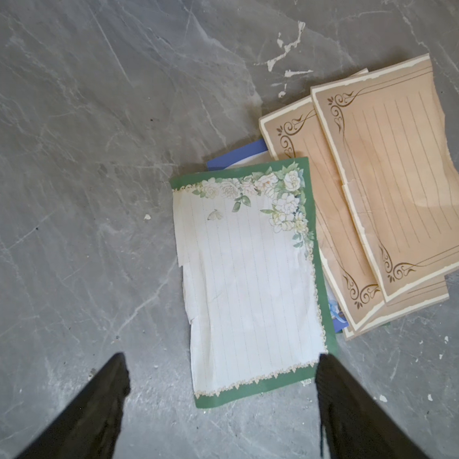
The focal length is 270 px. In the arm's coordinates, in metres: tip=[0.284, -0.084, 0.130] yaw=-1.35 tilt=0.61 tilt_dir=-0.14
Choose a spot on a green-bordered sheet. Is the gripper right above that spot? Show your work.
Green-bordered sheet: at (245, 215)
Going straight down, the gripper lands at: (182, 299)
Error right in the image ≈ 0.051 m
Error up in the image ≈ 0.062 m
Image right, in the arm's axes = (cos(yaw), sin(yaw)) = (cos(-1.35), sin(-1.35)) = (0.219, -0.976)
Image up, in the arm's axes = (-sin(yaw), cos(yaw)) = (0.976, 0.219)
Move = error right * image right + error up * image up = 0.051 * (0.219, -0.976) + 0.062 * (0.976, 0.219) = (0.072, -0.036) m
Target = tip + move = (0.284, -0.084) + (0.072, -0.036) = (0.356, -0.120) m
Distance to move = sqrt(0.072^2 + (-0.036)^2) = 0.080 m
Lined up (within 0.02 m)? 0.080 >= 0.02, so no
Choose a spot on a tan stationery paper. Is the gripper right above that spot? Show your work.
Tan stationery paper: at (423, 234)
Going straight down, the gripper lands at: (182, 299)
Error right in the image ≈ 0.217 m
Error up in the image ≈ 0.048 m
Image right, in the arm's axes = (cos(yaw), sin(yaw)) = (cos(-1.35), sin(-1.35)) = (0.219, -0.976)
Image up, in the arm's axes = (-sin(yaw), cos(yaw)) = (0.976, 0.219)
Move = error right * image right + error up * image up = 0.217 * (0.219, -0.976) + 0.048 * (0.976, 0.219) = (0.094, -0.201) m
Target = tip + move = (0.284, -0.084) + (0.094, -0.201) = (0.378, -0.285) m
Distance to move = sqrt(0.094^2 + (-0.201)^2) = 0.222 m
Lined up (within 0.02 m)? 0.222 >= 0.02, so no
